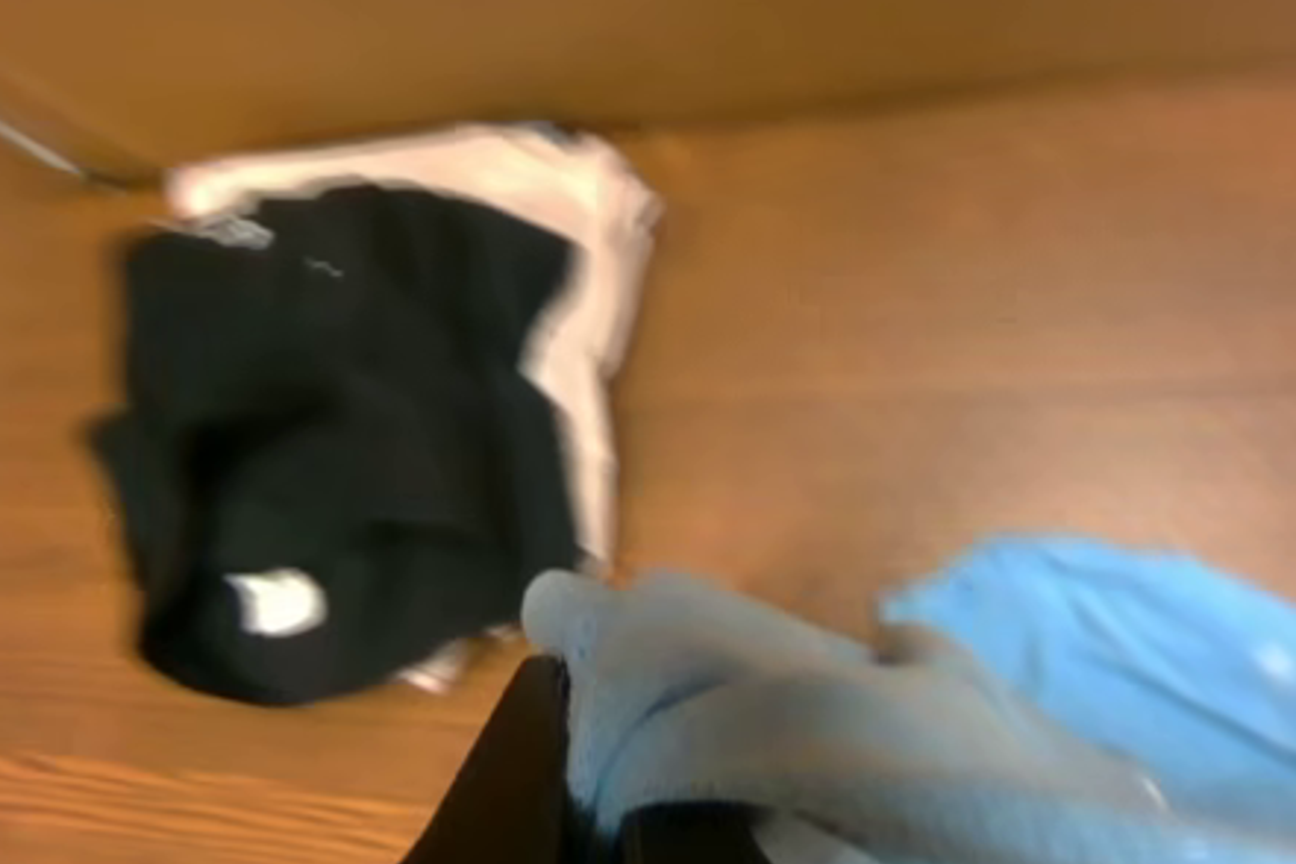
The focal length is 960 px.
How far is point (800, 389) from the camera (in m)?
0.492
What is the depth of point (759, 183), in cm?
53.4
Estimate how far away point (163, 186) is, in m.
0.671
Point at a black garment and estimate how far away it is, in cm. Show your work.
Position in the image: (324, 445)
Endpoints: (326, 196), (340, 692)
Apparent span = sqrt((340 - 326)**2 + (692 - 196)**2) = 496 px
Real span ~ 21.7 cm
Depth = focal length * real span / apparent span = 960 * 21.7 / 496 = 42.0 cm
